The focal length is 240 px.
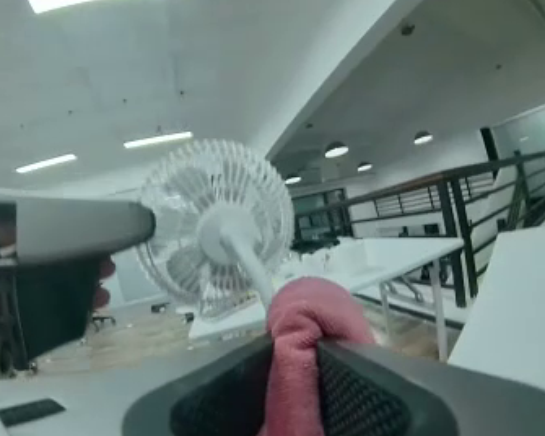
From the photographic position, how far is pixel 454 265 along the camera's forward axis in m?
1.26

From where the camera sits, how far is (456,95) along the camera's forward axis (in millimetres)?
4349

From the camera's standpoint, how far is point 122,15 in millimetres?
2126

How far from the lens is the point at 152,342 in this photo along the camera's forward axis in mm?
2287

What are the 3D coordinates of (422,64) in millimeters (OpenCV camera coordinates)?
(2680, -2811, 3487)

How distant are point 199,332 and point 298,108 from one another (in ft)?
8.99

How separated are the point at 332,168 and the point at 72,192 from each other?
21.929 ft

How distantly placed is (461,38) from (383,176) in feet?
16.46

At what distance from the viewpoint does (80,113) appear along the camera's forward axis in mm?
3681

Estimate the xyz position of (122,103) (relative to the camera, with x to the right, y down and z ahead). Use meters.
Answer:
(-2.765, -2.050, 3.879)

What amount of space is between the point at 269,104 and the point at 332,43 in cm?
186.3

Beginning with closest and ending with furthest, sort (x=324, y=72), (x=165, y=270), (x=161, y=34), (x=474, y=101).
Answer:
1. (x=165, y=270)
2. (x=324, y=72)
3. (x=161, y=34)
4. (x=474, y=101)

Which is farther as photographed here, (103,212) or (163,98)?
(163,98)

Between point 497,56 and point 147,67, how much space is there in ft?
20.64

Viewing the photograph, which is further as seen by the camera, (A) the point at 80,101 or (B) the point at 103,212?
(A) the point at 80,101

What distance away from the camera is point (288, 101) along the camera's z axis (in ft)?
9.59

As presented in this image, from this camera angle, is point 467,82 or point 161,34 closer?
point 161,34

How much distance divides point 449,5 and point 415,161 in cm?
514.9

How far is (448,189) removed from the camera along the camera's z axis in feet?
4.27

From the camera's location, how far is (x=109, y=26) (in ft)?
7.28

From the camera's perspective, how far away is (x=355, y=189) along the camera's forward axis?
7.97 meters

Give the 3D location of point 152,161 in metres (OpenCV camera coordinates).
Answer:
(-2.600, -1.183, 4.953)

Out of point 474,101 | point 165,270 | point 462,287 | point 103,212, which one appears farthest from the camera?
point 474,101
